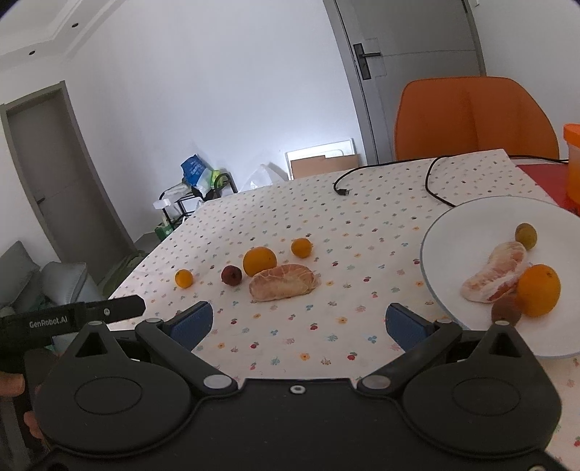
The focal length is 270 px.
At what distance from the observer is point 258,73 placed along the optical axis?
4.932 ft

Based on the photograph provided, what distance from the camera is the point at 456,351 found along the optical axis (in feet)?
0.240

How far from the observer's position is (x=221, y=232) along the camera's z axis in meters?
0.463

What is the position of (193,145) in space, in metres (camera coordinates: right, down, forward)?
(-0.812, -0.727, 1.904)

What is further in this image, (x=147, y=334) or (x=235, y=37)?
(x=235, y=37)

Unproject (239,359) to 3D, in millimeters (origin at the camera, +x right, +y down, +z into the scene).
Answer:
(-52, 107, 221)

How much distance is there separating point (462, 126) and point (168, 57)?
198.9 centimetres

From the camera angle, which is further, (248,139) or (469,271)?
(248,139)

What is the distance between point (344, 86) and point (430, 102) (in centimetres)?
104.6

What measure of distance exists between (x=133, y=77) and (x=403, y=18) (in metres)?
2.040

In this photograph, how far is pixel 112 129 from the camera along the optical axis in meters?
1.938

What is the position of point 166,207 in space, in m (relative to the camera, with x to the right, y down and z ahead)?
(-1.098, -0.269, 2.067)

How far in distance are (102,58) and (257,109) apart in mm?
1697

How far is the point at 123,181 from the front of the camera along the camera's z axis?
2.254m

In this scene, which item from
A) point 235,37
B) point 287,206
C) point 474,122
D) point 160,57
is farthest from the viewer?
point 160,57

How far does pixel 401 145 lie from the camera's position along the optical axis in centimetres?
59.3

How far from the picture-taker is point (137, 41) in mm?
1441

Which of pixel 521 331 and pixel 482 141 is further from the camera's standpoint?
pixel 482 141

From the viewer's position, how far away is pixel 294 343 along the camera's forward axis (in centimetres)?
22.1

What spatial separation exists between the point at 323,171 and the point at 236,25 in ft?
3.840

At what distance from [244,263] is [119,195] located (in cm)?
278.5

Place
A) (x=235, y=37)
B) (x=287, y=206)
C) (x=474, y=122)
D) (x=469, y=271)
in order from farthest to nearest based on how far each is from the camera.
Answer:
(x=235, y=37) → (x=474, y=122) → (x=287, y=206) → (x=469, y=271)

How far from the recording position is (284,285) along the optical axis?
27.4cm
